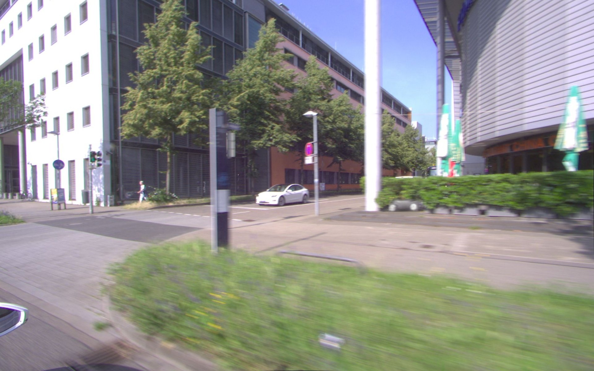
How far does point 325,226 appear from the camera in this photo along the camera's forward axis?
10142mm

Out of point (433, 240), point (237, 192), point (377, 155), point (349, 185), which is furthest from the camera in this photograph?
point (349, 185)

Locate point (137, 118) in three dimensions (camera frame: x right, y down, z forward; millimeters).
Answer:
(-8840, -3858, 16760)

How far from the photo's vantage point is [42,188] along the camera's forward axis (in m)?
26.6

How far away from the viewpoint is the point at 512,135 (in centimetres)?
1582

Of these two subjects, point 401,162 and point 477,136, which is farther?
point 401,162

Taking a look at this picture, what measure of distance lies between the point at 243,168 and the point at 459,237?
70.2 ft

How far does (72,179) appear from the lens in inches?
922

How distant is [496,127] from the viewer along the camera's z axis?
55.1 ft

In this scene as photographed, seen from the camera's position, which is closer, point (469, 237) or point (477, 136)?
point (469, 237)

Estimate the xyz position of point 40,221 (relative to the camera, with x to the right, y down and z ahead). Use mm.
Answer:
(-11194, 1259, 13253)

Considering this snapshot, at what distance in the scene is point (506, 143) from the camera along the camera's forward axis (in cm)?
1825

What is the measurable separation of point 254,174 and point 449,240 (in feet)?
67.5

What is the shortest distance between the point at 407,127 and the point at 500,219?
2538 inches

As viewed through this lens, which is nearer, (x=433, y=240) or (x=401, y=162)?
(x=433, y=240)

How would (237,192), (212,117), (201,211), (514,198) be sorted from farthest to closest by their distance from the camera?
(237,192)
(201,211)
(514,198)
(212,117)

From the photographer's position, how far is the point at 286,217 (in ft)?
44.5

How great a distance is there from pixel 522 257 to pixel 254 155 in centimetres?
2283

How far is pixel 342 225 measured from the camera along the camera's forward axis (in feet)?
34.3

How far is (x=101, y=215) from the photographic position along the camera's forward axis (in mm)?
14718

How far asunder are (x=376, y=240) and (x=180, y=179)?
2090 cm

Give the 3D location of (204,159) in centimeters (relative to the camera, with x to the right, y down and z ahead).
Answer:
(-861, -275, 2797)

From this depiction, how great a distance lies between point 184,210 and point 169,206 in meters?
2.54
